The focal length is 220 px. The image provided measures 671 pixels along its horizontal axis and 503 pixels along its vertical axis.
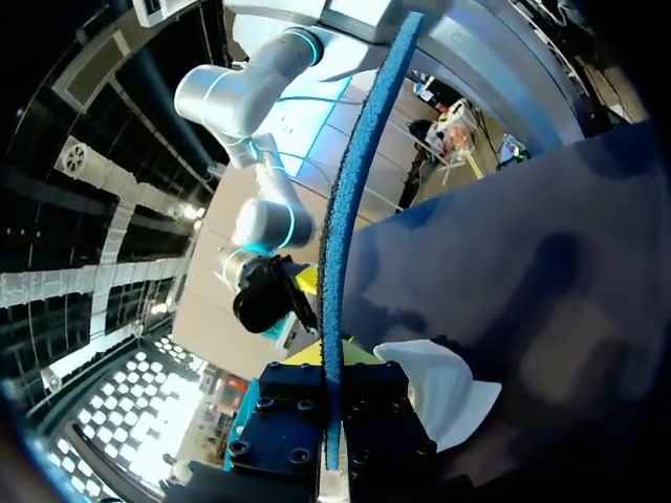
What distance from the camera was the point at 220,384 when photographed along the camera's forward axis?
3243 mm

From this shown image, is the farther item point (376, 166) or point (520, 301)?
point (376, 166)

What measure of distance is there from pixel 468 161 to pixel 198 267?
2.834m

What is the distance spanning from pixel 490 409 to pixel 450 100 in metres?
2.493

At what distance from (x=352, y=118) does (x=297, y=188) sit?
106.7 cm

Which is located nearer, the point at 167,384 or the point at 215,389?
the point at 215,389

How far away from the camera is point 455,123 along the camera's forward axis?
1530mm

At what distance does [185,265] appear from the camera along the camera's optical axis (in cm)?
538.3

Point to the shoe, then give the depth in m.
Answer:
(447, 383), 0.134 m

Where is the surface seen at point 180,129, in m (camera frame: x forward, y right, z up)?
(3.372, -3.332, 2.770)

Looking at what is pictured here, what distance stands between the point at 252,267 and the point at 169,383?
6.346 meters

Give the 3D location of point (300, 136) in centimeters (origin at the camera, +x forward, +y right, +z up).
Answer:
(165.0, -28.1, 100.3)

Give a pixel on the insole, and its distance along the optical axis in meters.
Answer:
[337, 241], 0.065 meters

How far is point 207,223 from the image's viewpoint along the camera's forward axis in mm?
2020

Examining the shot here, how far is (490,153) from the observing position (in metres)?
1.264

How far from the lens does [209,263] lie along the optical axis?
210.1cm

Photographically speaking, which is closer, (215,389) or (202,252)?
(202,252)

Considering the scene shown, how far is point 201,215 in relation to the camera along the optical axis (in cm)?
552.8

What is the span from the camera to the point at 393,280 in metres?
0.436
